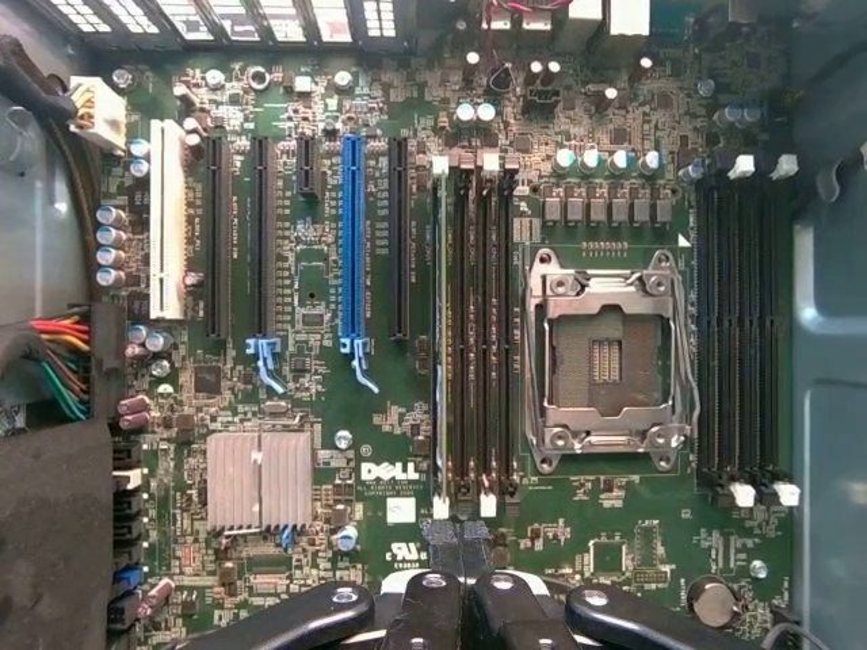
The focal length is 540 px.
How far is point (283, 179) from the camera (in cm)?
24.4
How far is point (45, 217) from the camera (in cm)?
21.7
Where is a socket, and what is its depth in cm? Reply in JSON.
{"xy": [604, 356], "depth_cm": 24.7}
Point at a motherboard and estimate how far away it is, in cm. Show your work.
Pixel: (325, 540)
Opposite edges: (128, 345), (787, 331)
Size in the image = √((787 - 128)² + (345 - 331)²) = 659 px
Physical size ≈ 30.2 cm
Distance from the camera = focal length · physical size / size in the image = 540 · 30.2 / 659 = 24.7 cm
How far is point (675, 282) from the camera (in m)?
0.247
